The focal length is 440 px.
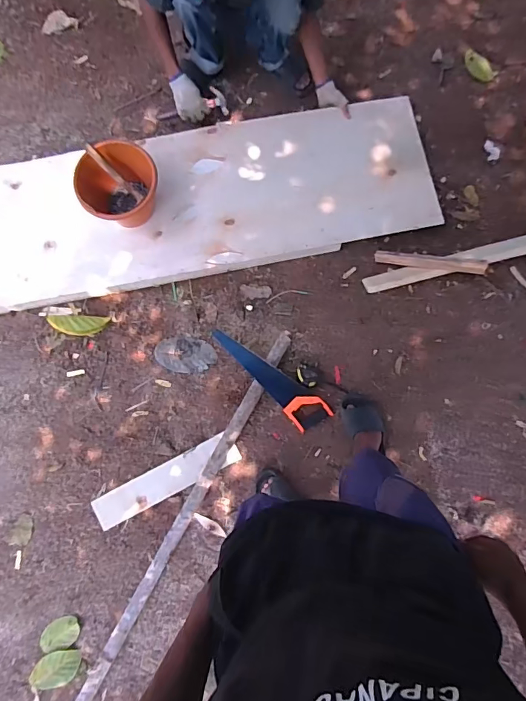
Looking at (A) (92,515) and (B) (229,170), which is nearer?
(A) (92,515)

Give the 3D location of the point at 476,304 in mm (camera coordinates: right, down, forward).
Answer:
(719, -150, 1476)

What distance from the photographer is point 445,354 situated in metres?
1.457

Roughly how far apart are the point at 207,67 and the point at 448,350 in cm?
129.0

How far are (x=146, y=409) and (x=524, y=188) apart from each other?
5.018 ft

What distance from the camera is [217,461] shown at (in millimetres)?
1343

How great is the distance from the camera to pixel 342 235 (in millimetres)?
1503

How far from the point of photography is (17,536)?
4.399ft

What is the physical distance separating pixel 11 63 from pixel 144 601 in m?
1.913

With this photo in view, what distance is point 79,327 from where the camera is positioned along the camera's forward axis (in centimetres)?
148.8

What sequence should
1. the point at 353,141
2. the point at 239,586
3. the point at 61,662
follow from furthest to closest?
the point at 353,141
the point at 61,662
the point at 239,586

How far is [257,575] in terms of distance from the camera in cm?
48.5

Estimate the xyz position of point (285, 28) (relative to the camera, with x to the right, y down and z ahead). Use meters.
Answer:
(0.069, -0.945, 1.362)

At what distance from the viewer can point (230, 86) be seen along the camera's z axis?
1.662 metres

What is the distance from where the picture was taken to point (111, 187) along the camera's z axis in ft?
4.731

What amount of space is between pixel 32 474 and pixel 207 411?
22.75 inches

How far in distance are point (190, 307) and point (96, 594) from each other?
3.094ft

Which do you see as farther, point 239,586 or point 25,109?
point 25,109

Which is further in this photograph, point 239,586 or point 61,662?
point 61,662

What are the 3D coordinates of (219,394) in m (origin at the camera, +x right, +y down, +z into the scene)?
(-0.141, 0.146, 1.423)

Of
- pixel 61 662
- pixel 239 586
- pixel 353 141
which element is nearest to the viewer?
pixel 239 586

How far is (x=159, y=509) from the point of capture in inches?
52.86

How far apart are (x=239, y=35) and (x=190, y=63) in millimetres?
192
